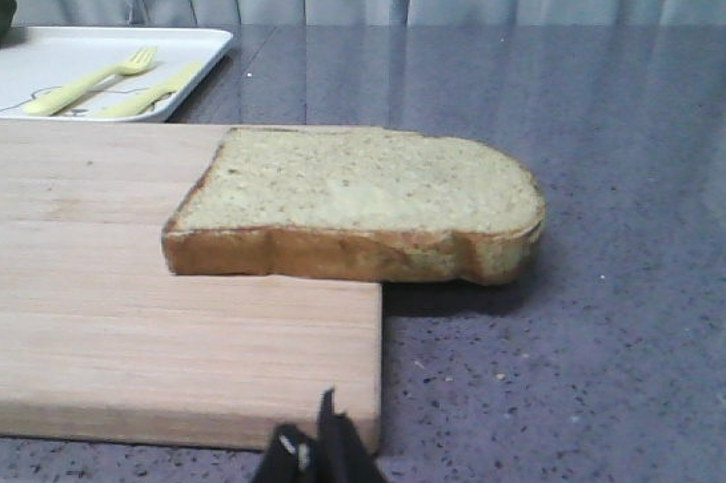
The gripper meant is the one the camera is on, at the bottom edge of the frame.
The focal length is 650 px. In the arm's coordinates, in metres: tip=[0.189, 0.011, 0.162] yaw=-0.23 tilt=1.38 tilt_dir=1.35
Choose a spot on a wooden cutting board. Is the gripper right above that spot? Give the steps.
Wooden cutting board: at (37, 317)
Spot straight below the gripper: below the image
Offset right in the image ≈ -0.095 m
Offset up in the image ≈ 0.105 m
Image right, in the arm's axes = (cos(yaw), sin(yaw)) = (cos(-0.23), sin(-0.23)) = (0.974, -0.228)
Image up, in the arm's axes = (-sin(yaw), cos(yaw)) = (0.228, 0.974)
Move = offset right · image right + offset up · image up = -0.095 · (0.974, -0.228) + 0.105 · (0.228, 0.974) = (-0.069, 0.124) m
Goal = tip + move = (0.189, 0.011) + (-0.069, 0.124) = (0.120, 0.135) m
Length of the move = √((-0.069)² + 0.124²) = 0.142 m
Lined up (within 0.02 m)? 0.142 ≥ 0.02, so no
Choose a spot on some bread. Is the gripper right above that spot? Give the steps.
Bread: at (355, 204)
Spot straight below the gripper: below the image
Offset right in the image ≈ 0.016 m
Offset up in the image ≈ 0.154 m
Image right, in the arm's axes = (cos(yaw), sin(yaw)) = (cos(-0.23), sin(-0.23)) = (0.974, -0.228)
Image up, in the arm's axes = (-sin(yaw), cos(yaw)) = (0.228, 0.974)
Move = offset right · image right + offset up · image up = 0.016 · (0.974, -0.228) + 0.154 · (0.228, 0.974) = (0.051, 0.146) m
Goal = tip + move = (0.189, 0.011) + (0.051, 0.146) = (0.240, 0.157) m
Length of the move = √(0.051² + 0.146²) = 0.155 m
Lined up (within 0.02 m)? 0.155 ≥ 0.02, so no
